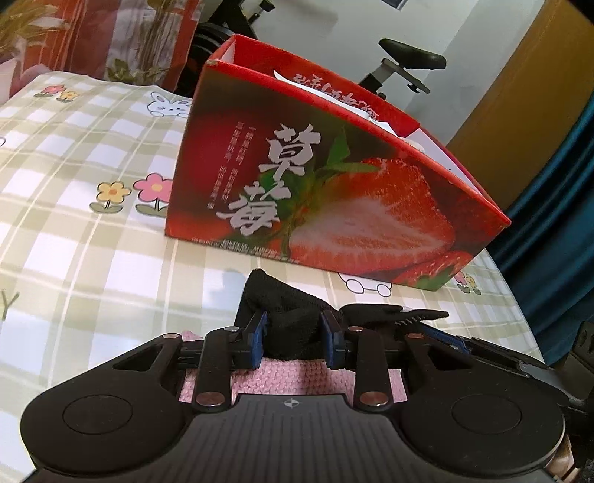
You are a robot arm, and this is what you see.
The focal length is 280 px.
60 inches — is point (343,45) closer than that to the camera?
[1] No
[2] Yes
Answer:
2
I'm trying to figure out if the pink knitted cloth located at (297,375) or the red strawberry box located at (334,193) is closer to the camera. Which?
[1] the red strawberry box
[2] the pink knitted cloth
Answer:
2
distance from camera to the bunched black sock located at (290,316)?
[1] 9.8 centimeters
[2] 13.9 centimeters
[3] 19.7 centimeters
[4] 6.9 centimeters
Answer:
2
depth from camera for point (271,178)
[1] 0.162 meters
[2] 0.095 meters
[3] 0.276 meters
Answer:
1
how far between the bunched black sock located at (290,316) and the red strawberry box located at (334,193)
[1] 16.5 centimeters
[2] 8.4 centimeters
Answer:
2
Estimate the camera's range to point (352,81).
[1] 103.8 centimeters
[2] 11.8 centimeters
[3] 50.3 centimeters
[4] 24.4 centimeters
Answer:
1
